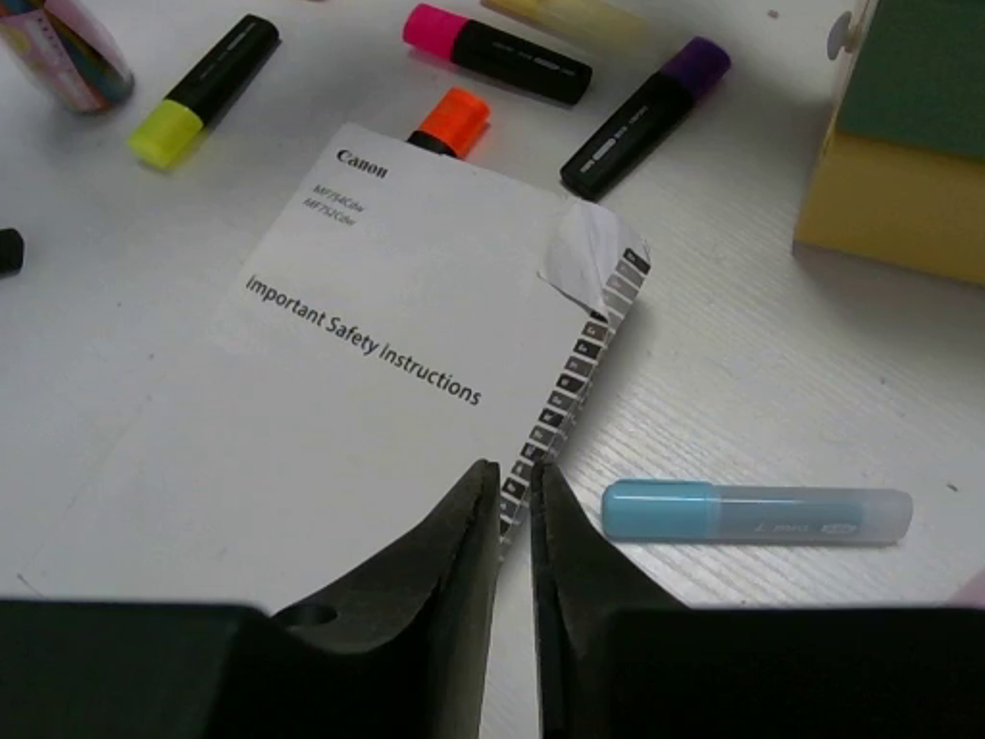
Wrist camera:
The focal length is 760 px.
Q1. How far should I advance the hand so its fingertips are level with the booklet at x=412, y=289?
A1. 0.17m

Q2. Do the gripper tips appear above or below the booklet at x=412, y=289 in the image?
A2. below

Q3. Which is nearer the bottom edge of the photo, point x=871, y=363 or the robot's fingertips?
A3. the robot's fingertips

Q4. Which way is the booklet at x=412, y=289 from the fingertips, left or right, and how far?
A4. 0.05m to the left

